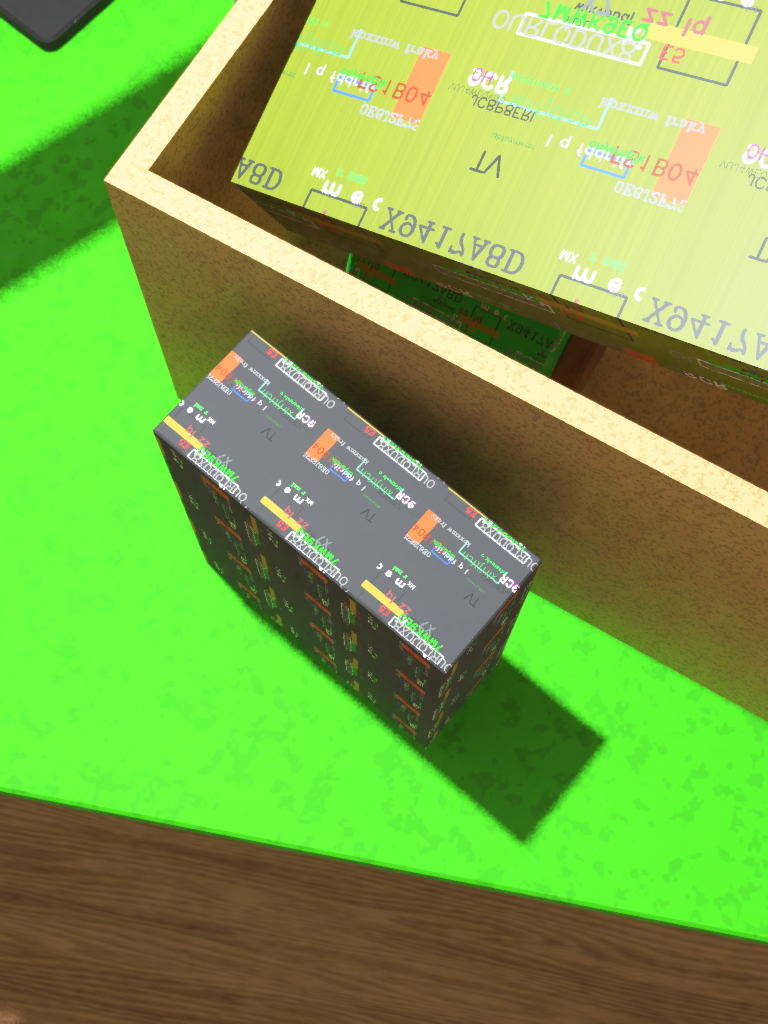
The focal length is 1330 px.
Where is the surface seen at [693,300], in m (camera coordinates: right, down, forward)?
(0.111, -0.076, 0.478)

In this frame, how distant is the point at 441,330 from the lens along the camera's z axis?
51.8 cm

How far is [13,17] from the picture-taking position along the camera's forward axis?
814mm

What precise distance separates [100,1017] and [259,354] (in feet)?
3.146

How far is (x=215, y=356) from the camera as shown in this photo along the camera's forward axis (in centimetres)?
65.2

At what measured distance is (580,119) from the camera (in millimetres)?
510

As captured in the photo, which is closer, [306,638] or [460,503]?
[460,503]

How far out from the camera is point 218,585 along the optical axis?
71.2cm

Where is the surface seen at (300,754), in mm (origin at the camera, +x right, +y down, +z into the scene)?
(-43, 125, 683)

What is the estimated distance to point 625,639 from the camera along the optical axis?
69.7 cm

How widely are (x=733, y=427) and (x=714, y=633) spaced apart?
0.541ft

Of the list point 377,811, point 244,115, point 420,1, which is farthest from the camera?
point 377,811

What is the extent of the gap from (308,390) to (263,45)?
0.528 feet

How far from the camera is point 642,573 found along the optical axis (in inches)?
23.68

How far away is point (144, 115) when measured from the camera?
2.644 ft

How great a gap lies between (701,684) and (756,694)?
0.038 meters

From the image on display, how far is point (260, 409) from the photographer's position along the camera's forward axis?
54.0 centimetres

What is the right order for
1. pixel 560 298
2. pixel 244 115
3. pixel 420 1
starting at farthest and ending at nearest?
pixel 244 115 → pixel 420 1 → pixel 560 298

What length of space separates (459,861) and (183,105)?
0.383 meters

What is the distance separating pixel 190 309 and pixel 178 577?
0.164m

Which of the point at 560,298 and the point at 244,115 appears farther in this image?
the point at 244,115

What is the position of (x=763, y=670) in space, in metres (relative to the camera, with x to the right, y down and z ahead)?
(0.179, 0.075, 0.628)

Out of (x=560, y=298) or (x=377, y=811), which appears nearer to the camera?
(x=560, y=298)
